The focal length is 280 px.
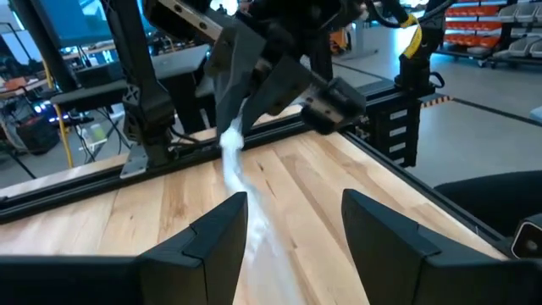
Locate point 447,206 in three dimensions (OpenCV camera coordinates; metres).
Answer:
(0.222, 0.065, 0.346)

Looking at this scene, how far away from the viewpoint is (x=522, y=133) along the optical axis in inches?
71.74

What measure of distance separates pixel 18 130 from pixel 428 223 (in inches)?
173.66

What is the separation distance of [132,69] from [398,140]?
0.606 metres

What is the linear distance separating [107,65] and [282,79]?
0.882 m

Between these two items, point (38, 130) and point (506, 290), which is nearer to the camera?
point (506, 290)

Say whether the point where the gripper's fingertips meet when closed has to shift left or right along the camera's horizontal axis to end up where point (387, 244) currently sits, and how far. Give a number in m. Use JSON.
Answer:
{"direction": "right", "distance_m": 0.020}

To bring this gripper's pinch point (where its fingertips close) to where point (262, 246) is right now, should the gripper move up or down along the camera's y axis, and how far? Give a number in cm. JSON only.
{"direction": "down", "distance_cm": 9.7}

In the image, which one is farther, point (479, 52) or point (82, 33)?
point (479, 52)

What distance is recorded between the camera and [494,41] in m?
3.102

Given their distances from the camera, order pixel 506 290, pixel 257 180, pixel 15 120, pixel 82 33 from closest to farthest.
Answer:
pixel 506 290 < pixel 257 180 < pixel 82 33 < pixel 15 120

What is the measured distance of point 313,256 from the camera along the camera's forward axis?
1.055 ft

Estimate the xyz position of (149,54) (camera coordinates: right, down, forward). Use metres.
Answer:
(-0.214, -0.174, 0.471)

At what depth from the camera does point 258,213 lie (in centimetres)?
41.1

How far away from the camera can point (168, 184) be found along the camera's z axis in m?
0.532

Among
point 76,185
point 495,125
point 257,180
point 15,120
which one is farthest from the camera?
point 15,120

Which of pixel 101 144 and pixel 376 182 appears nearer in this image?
pixel 376 182

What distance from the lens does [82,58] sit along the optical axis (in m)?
0.859

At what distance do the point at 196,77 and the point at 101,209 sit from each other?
0.552 meters

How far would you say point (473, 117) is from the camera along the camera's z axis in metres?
2.136

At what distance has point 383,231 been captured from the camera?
2.89 inches

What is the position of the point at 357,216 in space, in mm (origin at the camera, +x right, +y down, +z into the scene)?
(27, 20, 88)

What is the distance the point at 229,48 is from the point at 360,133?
53.4cm

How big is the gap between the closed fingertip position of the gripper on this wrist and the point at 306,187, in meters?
0.338

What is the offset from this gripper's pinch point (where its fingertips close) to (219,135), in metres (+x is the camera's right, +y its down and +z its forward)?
(-0.045, -0.032, 0.073)

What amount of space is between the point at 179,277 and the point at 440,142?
87.33 inches

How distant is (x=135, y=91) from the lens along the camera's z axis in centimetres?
47.7
